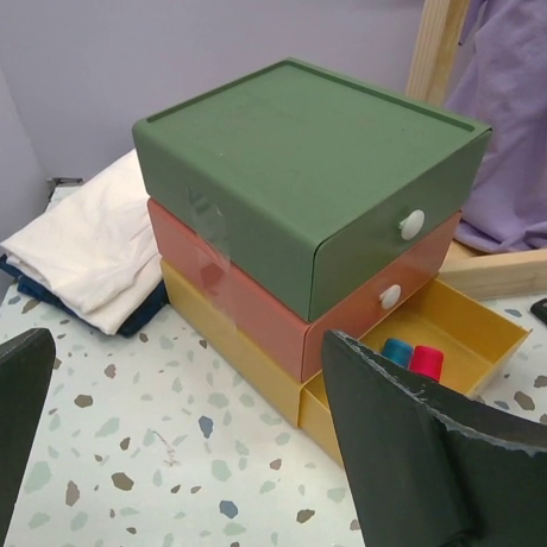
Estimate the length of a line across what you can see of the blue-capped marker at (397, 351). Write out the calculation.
Real span ≈ 2.6 cm
Edge pixels: (384, 344), (410, 358)
Apparent span = √((410 - 384)² + (358 - 344)²) = 30 px
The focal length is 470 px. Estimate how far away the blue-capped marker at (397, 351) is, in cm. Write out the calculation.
Depth = focal length × real span / apparent span = 470 × 2.6 / 30 = 40.7 cm
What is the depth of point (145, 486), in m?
0.383
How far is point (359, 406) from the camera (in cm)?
11.3
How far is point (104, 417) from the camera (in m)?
0.431
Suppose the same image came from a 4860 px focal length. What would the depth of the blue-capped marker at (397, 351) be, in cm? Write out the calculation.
Depth = focal length × real span / apparent span = 4860 × 2.6 / 30 = 421.2 cm
